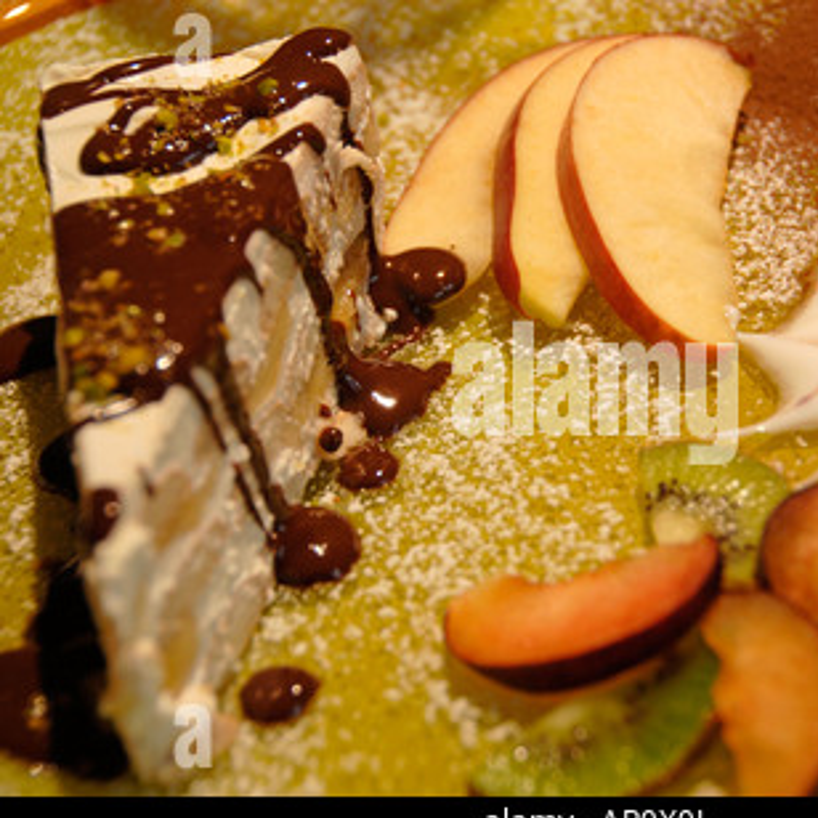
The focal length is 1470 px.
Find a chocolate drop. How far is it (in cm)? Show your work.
Pixel: (418, 280)
Opposite edges: (373, 290), (466, 269)
Size in pixels = √((466 − 373)² + (290 − 269)²) = 95 px
Physical size ≈ 1.8 cm
Distance from the camera = focal length × physical size ÷ size in pixels = 1470 × 1.8 ÷ 95 = 27.9 cm
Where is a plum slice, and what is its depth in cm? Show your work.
Pixel: (582, 617)
Opposite edges: (452, 652), (718, 582)
Size in pixels = √((718 − 452)² + (652 − 582)²) = 275 px
Physical size ≈ 4.0 cm
Distance from the camera = focal length × physical size ÷ size in pixels = 1470 × 4.0 ÷ 275 = 21.4 cm
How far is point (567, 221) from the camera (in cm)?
28.2
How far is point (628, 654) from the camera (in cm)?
21.1
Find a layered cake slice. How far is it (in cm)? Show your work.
Pixel: (200, 343)
Opposite edges: (152, 779), (232, 57)
Size in pixels = √((232 − 152)² + (779 − 57)²) = 726 px
Physical size ≈ 11.4 cm
Distance from the camera = focal length × physical size ÷ size in pixels = 1470 × 11.4 ÷ 726 = 23.1 cm
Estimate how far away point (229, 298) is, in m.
0.223
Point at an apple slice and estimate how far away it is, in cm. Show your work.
Pixel: (657, 184)
Opposite edges: (649, 35), (667, 341)
Size in pixels = √((667 − 649)² + (341 − 35)²) = 307 px
Physical size ≈ 5.9 cm
Distance from the camera = focal length × physical size ÷ size in pixels = 1470 × 5.9 ÷ 307 = 28.3 cm
